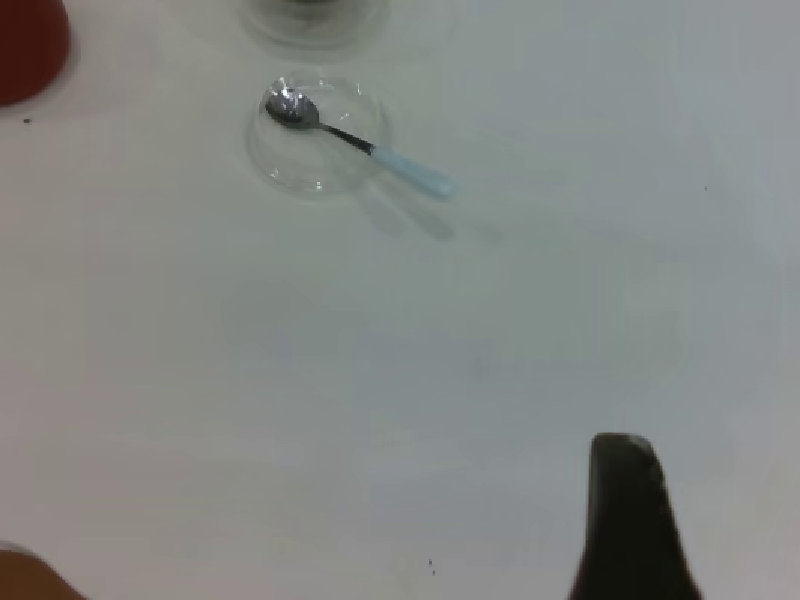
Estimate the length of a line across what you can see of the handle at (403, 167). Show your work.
True size: about 5.5 cm
Opposite edges: (372, 152), (452, 192)
Size in pixels = sqrt((452 - 372)^2 + (192 - 152)^2) = 89 px
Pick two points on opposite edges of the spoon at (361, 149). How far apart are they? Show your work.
True size: about 12.5 cm
Opposite edges: (269, 96), (445, 198)
Size in pixels = sqrt((445 - 269)^2 + (198 - 96)^2) = 203 px
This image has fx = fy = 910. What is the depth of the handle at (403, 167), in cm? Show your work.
Depth = focal length * true size / size in pixels = 910 * 5.5 / 89 = 56.2 cm
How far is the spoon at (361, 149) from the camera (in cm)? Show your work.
Depth = focal length * true size / size in pixels = 910 * 12.5 / 203 = 56.0 cm
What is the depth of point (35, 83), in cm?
54.3
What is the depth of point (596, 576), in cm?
9.0
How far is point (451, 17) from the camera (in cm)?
62.0
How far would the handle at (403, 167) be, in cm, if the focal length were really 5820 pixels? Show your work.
Depth = focal length * true size / size in pixels = 5820 * 5.5 / 89 = 359.7 cm
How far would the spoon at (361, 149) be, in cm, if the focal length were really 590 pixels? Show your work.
Depth = focal length * true size / size in pixels = 590 * 12.5 / 203 = 36.3 cm
